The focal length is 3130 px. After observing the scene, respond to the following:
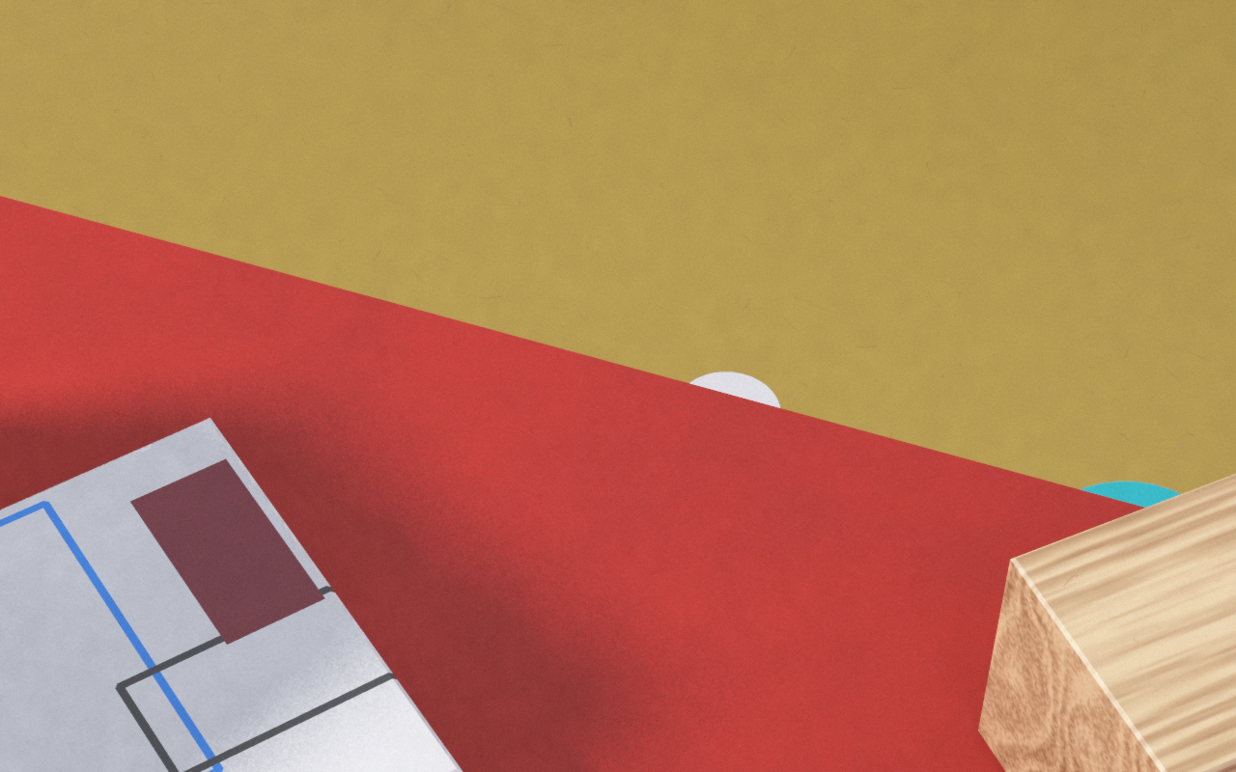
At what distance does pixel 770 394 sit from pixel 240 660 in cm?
40.8

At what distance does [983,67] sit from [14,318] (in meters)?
1.588

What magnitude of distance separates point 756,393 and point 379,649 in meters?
0.367

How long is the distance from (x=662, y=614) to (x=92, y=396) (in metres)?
0.114

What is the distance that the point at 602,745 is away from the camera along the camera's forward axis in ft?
1.701

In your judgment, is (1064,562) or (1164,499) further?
(1164,499)

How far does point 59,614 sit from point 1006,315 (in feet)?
4.928

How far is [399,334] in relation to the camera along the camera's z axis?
1.898 feet

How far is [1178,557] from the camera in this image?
487mm

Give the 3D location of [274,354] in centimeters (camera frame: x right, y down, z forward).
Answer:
(-6.3, -0.6, 57.4)

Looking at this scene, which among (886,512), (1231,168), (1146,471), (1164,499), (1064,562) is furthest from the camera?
(1231,168)

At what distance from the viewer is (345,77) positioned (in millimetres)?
2092

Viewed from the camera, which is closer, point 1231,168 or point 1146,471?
point 1146,471

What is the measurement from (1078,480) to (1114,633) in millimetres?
1411

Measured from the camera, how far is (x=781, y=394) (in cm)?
191.4

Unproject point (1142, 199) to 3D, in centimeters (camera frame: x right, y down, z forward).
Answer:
(34.1, -12.1, 203.2)

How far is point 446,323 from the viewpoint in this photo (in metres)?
0.580

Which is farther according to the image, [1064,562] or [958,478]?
[958,478]

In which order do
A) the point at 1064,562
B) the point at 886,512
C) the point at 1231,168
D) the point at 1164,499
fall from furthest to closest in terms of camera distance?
the point at 1231,168 → the point at 1164,499 → the point at 886,512 → the point at 1064,562

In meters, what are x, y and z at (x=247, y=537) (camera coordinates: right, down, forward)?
(-0.060, 0.025, 0.511)

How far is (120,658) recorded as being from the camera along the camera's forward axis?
19.44 inches

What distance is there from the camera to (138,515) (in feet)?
1.683

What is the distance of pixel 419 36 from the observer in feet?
6.958
